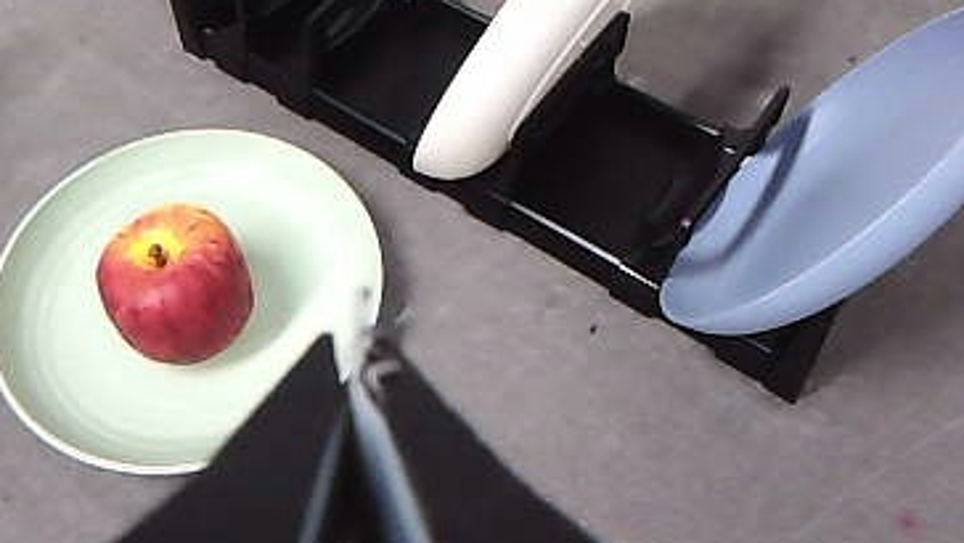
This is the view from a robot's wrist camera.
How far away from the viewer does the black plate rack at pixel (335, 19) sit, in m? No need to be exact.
Around 0.66 m

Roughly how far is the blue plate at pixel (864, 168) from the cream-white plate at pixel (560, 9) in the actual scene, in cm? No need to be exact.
Around 17 cm

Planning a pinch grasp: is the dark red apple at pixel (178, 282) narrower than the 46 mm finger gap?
No

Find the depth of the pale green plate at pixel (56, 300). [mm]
Around 612 mm

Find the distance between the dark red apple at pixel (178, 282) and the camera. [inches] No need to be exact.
Around 21 in

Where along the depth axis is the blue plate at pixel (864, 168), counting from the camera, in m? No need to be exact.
Around 0.55 m

